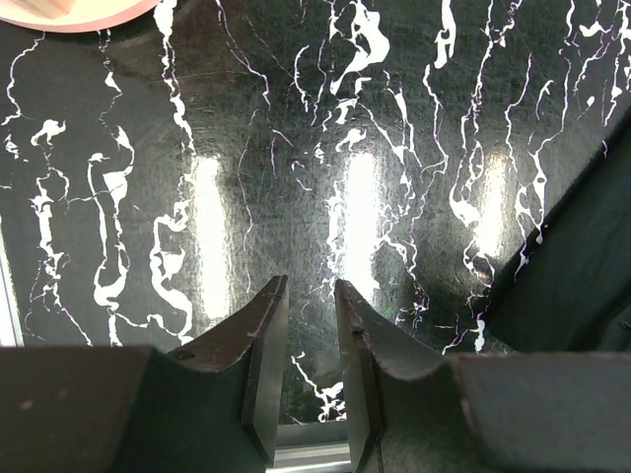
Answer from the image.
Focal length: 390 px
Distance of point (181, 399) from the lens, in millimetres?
44 millimetres.

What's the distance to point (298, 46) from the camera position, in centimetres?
24.2 centimetres.

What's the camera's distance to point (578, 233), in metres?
0.306 metres.

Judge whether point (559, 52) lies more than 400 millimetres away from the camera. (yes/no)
No.

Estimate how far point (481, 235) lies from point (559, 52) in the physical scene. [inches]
5.5 inches.

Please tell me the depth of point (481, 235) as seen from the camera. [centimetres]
29.4 centimetres.

